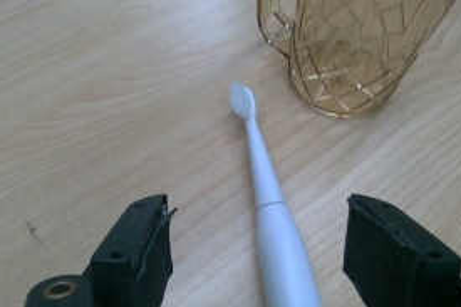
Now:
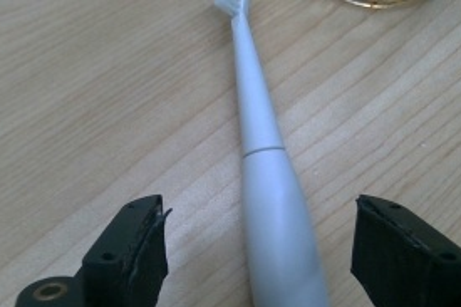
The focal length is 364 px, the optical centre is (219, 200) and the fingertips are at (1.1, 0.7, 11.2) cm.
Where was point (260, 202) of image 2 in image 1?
[271, 239]
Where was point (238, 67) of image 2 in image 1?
[252, 149]
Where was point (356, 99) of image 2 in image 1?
[333, 175]
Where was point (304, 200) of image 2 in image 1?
[302, 241]
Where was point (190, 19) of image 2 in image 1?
[215, 121]
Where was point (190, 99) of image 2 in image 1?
[215, 173]
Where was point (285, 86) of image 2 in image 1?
[283, 166]
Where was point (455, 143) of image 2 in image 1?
[406, 205]
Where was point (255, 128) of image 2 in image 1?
[265, 189]
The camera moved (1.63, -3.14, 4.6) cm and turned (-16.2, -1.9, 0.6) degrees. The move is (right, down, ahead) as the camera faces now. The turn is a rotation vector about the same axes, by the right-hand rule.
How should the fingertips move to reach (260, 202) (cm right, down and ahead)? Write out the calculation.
Same point in image 1: (271, 239)
Lens distortion: small
With the camera's turn undone = (271, 239) rotated by (16.2, 1.9, -0.6) degrees = (284, 135)
Disparity in y = 135 - 202 = -67 px
Pixels from centre = 135 - 200 = -65 px
Depth = (focal length * move down - pixels from centre * move ahead) / disparity = (364 * (-3.14) - (-65) * 4.6) / (-67) = (-1142.96 - (-299)) / (-67) = -843.96 / (-67) = 12.6 cm
Right of the camera = (x - centre x) * depth / focal length = (260 - 219) * 12.6 / 364 = 1.4 cm
Down from the camera = (y - centre y) * depth / focal length = (202 - 200) * 12.6 / 364 = 0.1 cm
From the fingertips = (right, down, depth) - fingertips = (1.4, 0.1, 12.6) - (1.1, 0.7, 11.2) = (0.3, -0.6, 1.4) cm
Between the fingers? maybe
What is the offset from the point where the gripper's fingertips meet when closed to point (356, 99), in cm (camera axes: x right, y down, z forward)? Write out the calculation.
Same point in image 1: (333, 175)
Lens distortion: small
With the camera's turn undone = (333, 175) rotated by (16.2, 1.9, -0.6) degrees = (353, 64)
Disparity in y = 64 - 99 = -35 px
Pixels from centre = 64 - 200 = -136 px
Depth = (focal length * move down - pixels from centre * move ahead) / disparity = (364 * (-3.14) - (-136) * 4.6) / (-35) = (-1142.96 - (-625.6)) / (-35) = -517.36 / (-35) = 14.8 cm
Right of the camera = (x - centre x) * depth / focal length = (356 - 219) * 14.8 / 364 = 5.6 cm
Down from the camera = (y - centre y) * depth / focal length = (99 - 200) * 14.8 / 364 = -4.1 cm
From the fingertips = (right, down, depth) - fingertips = (5.6, -4.1, 14.8) - (1.1, 0.7, 11.2) = (4.5, -4.8, 3.6) cm
Between the fingers? no
